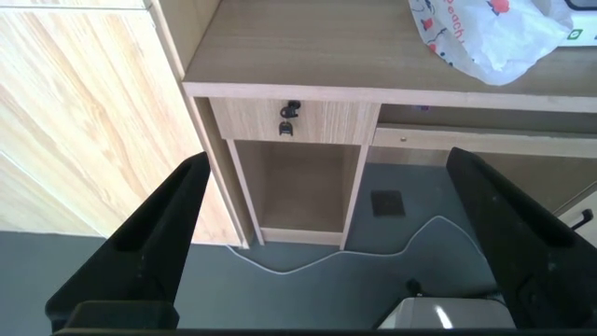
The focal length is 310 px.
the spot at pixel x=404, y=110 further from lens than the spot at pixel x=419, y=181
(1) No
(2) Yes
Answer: (1) No
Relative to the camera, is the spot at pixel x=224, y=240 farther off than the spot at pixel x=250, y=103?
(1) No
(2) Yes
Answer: (2) Yes
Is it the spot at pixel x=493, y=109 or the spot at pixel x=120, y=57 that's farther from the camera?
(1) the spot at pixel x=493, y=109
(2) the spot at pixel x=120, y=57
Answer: (1) the spot at pixel x=493, y=109
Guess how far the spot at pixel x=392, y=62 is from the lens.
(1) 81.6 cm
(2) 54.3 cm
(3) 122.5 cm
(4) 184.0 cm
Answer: (2) 54.3 cm
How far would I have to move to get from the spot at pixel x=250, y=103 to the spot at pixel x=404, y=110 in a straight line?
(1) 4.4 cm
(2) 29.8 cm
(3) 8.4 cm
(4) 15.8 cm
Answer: (2) 29.8 cm
